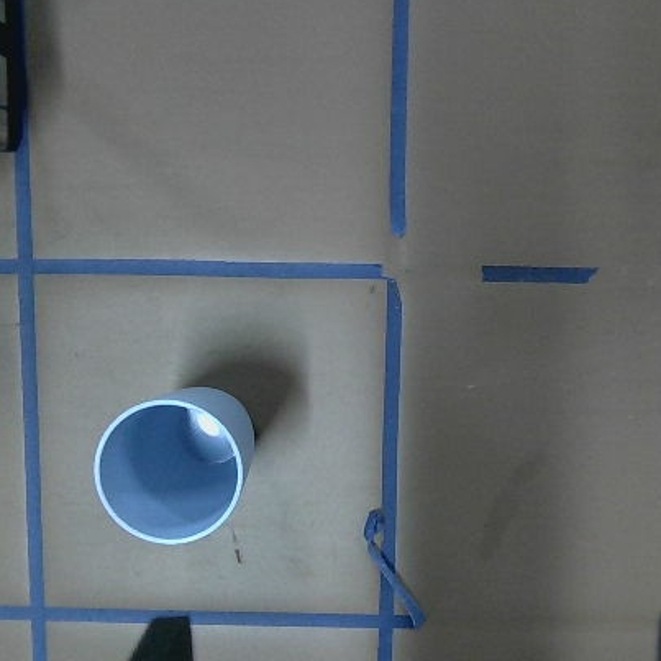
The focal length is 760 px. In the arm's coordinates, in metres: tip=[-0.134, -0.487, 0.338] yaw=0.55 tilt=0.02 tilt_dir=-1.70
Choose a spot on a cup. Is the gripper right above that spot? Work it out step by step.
Cup: pixel (174, 456)
Going straight down, the gripper lands at: (396, 371)
Error right in the image ≈ -0.146 m
Error up in the image ≈ -0.053 m
Image right, in the arm's axes = (cos(yaw), sin(yaw)) = (cos(0.55), sin(0.55)) = (0.853, 0.523)
Image up, in the arm's axes = (-sin(yaw), cos(yaw)) = (-0.523, 0.853)
Move = error right × image right + error up × image up = -0.146 × (0.853, 0.523) + (-0.053) × (-0.523, 0.853) = (-0.097, -0.122) m
New position = tip + move = (-0.134, -0.487) + (-0.097, -0.122) = (-0.231, -0.609) m
Length of the move = √((-0.097)² + (-0.122)²) = 0.156 m
Lined up (within 0.02 m)? 0.156 ≥ 0.02, so no
